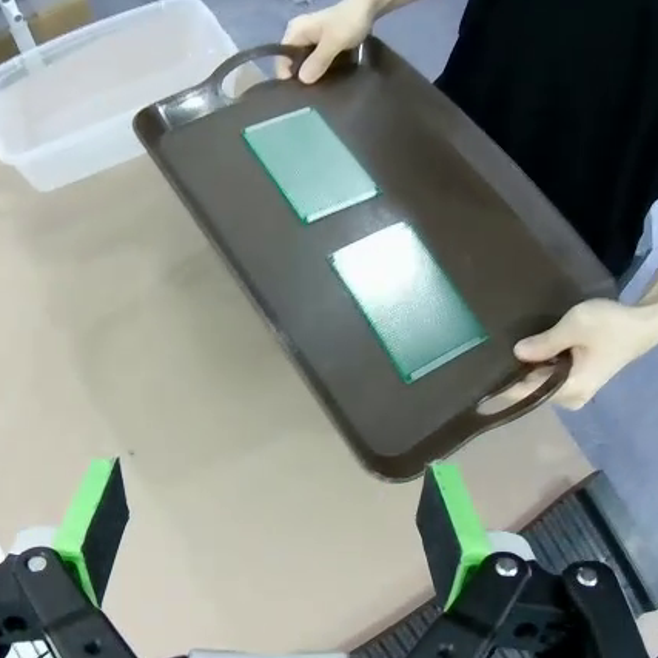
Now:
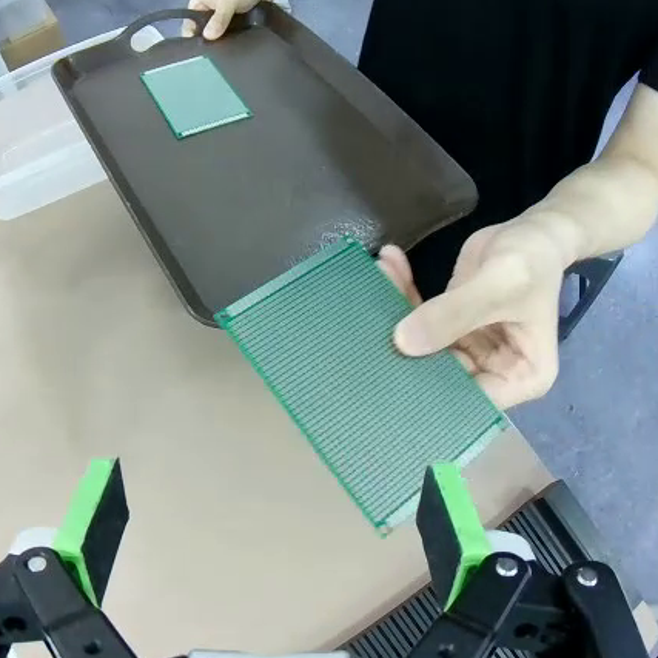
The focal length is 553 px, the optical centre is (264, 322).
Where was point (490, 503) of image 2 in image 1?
[534, 491]
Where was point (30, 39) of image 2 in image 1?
[57, 13]
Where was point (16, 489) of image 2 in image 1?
[51, 468]
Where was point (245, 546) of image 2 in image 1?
[288, 529]
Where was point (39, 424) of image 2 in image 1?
[76, 401]
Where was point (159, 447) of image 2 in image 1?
[202, 427]
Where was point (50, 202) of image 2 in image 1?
[88, 175]
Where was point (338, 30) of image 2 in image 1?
hidden
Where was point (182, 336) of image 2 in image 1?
[227, 315]
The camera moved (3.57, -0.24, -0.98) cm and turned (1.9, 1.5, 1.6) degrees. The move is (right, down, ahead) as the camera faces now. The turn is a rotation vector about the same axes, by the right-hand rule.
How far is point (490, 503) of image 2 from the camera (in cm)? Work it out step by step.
Same point in image 1: (534, 491)
Lens distortion: too large to triangulate
Depth by eye ≈ 53.9 cm
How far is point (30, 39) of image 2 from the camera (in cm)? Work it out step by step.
Same point in image 1: (57, 13)
Lens distortion: too large to triangulate
Depth by eye ≈ 171.9 cm
